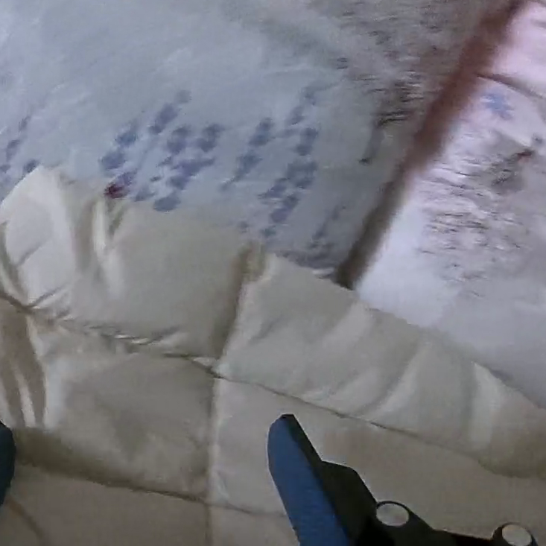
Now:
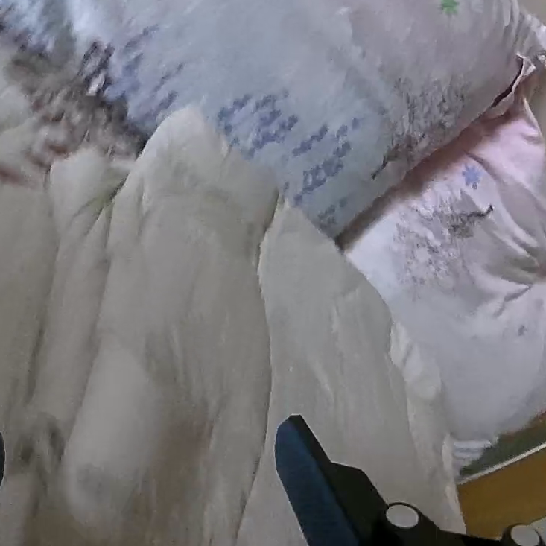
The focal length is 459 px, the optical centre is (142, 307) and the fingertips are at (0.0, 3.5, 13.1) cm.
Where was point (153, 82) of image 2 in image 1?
out of view
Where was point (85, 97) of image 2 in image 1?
out of view
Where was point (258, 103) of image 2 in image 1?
[153, 126]
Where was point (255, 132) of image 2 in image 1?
[168, 167]
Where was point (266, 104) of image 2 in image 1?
[166, 123]
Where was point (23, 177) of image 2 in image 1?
out of view
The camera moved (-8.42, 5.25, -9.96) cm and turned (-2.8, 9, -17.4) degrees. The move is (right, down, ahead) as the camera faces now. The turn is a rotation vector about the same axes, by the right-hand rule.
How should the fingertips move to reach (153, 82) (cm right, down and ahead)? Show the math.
In image 1: out of view, so can't triangulate
Depth ~ 29.7 cm
Right of the camera ~ 0.8 cm
Down from the camera ~ -16.0 cm
From the fingertips = (right, down, depth) - fingertips = (0.8, -16.0, 29.7) - (0.0, 3.5, 13.1) = (0.8, -19.5, 16.6) cm
Between the fingers? no
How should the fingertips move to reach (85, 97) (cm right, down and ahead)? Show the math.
In image 1: out of view, so can't triangulate
Depth ~ 31.2 cm
Right of the camera ~ -4.2 cm
Down from the camera ~ -15.6 cm
From the fingertips = (right, down, depth) - fingertips = (-4.2, -15.6, 31.2) - (0.0, 3.5, 13.1) = (-4.2, -19.1, 18.1) cm
Between the fingers? no
